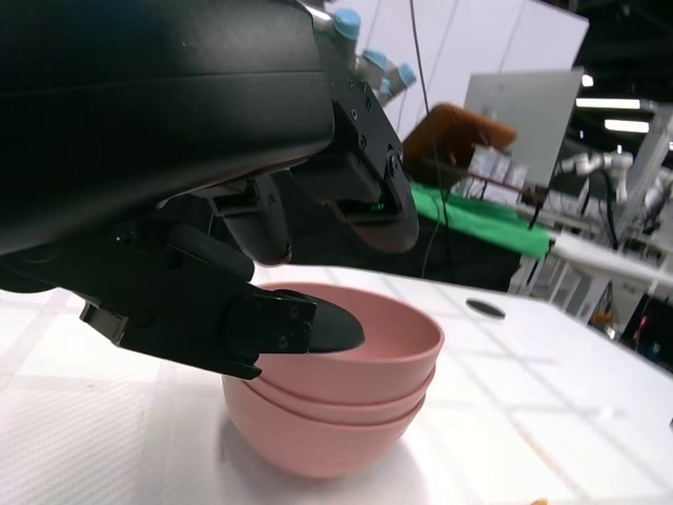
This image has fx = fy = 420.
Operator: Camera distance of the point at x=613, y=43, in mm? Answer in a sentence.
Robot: The depth of the point at x=613, y=43 is 3625 millimetres.
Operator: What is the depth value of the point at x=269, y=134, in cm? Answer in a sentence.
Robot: The point at x=269, y=134 is at a depth of 7.8 centimetres.
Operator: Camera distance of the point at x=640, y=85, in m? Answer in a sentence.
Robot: Along the camera's viewing axis, the point at x=640, y=85 is 3.866 metres out.
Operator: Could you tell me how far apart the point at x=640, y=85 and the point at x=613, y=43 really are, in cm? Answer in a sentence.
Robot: Measured in 3D, the distance from the point at x=640, y=85 to the point at x=613, y=43 is 55.2 centimetres.
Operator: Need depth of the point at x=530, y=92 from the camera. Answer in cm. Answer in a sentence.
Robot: The z-distance from the camera to the point at x=530, y=92 is 144.3 centimetres.
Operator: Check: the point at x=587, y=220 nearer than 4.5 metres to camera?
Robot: yes
